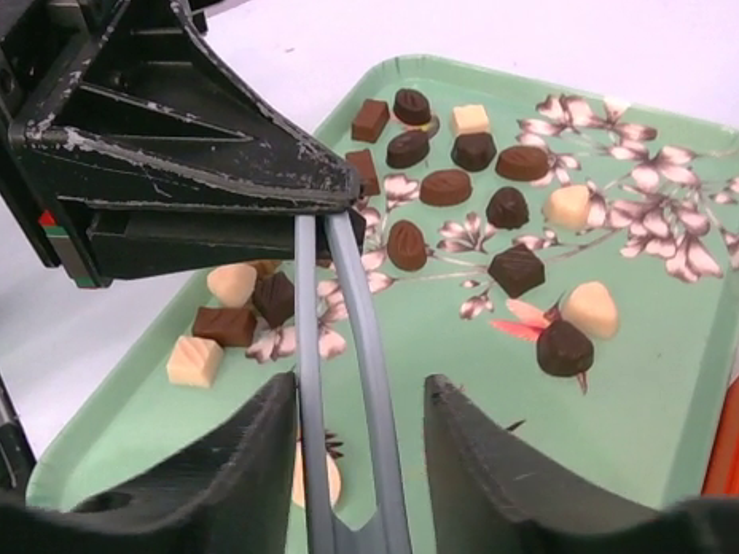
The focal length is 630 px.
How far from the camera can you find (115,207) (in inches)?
6.70

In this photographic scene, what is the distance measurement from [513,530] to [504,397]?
0.291m

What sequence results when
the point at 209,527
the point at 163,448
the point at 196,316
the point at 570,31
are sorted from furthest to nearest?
1. the point at 570,31
2. the point at 196,316
3. the point at 163,448
4. the point at 209,527

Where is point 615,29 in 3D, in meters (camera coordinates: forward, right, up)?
(0.563, 0.217, 0.218)

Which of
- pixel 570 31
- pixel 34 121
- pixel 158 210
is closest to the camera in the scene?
pixel 34 121

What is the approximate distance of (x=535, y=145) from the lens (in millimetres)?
469

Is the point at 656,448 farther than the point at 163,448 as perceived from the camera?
No

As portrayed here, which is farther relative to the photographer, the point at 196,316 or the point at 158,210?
the point at 196,316

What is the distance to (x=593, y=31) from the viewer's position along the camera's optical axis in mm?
564

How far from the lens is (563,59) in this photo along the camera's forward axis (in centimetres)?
53.9

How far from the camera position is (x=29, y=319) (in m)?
0.406

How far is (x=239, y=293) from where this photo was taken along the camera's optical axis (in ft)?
1.243

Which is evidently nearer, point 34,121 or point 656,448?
point 34,121

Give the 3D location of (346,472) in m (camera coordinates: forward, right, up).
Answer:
(0.321, -0.012, -0.103)

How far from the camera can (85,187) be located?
0.164 metres

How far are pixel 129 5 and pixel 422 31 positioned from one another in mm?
430

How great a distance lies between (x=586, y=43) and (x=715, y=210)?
0.212 meters

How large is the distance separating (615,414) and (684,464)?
41mm

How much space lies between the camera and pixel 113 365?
0.378 meters

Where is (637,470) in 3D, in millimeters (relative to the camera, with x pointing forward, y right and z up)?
(311, 137, -99)

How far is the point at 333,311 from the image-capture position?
0.386 meters

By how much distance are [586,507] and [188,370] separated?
1.015ft

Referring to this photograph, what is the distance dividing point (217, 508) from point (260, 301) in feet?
1.037
